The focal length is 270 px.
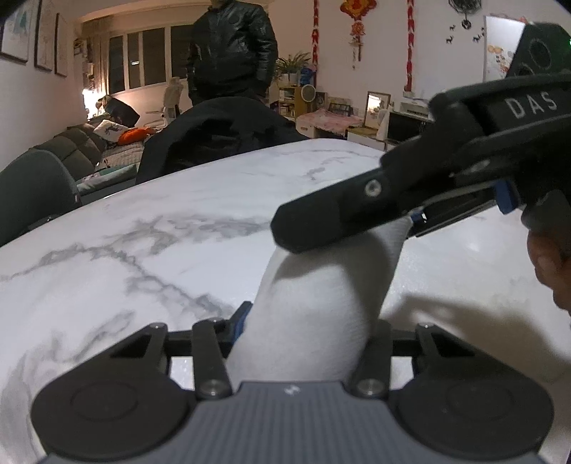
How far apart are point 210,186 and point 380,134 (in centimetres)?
221.8

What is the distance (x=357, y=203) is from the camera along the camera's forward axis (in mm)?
78

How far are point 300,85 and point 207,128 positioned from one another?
2.91 meters

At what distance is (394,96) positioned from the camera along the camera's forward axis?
2.27 metres

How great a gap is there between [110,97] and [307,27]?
3021 mm

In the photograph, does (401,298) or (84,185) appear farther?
(84,185)

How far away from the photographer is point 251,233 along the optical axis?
318mm

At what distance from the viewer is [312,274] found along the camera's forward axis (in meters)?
0.09

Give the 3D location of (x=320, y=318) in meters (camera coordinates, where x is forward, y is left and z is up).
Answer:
(0.081, -0.009, -0.023)

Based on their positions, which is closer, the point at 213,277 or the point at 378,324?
the point at 378,324

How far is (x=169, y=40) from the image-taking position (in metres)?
3.40

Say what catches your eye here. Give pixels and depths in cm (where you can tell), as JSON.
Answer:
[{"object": "shopping bag", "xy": [321, 304], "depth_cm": 8.3}, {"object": "black coat", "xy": [222, 132], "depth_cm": 80.5}, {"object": "grey chair", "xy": [35, 192]}, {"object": "marble table", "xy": [160, 221], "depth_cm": 34.3}, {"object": "black jacket", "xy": [231, 46], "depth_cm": 106.7}]

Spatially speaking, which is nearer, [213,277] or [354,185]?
[354,185]

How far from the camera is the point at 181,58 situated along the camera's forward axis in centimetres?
372.2

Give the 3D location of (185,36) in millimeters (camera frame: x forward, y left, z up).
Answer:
(3485, 1991, 3849)

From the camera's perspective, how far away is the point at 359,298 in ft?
0.28

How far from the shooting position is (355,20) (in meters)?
2.15
